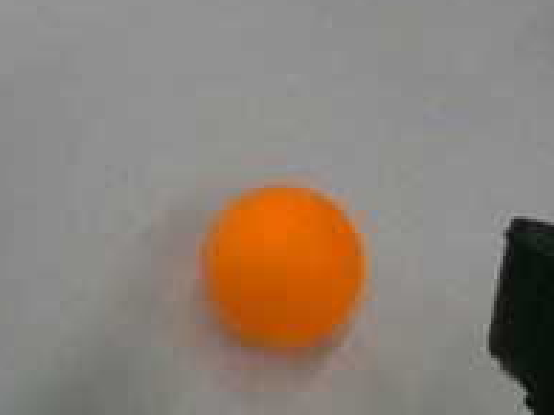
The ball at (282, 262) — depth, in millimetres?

around 140 mm

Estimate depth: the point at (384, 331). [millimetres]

around 177 mm

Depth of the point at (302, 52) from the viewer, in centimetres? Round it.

around 23 cm

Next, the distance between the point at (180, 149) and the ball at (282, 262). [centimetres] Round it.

around 7 cm

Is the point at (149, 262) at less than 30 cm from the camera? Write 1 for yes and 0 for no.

1

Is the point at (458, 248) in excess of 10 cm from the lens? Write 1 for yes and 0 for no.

1

